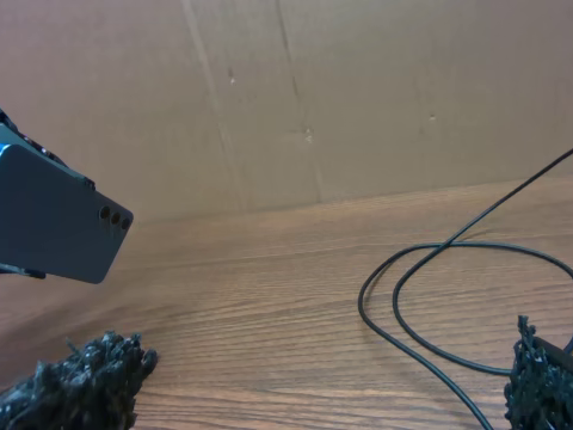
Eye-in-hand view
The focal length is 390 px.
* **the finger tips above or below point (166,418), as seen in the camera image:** Above.
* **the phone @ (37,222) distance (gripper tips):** 0.288 m.
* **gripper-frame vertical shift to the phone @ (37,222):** 0.053 m down.
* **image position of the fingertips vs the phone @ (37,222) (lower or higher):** Lower.
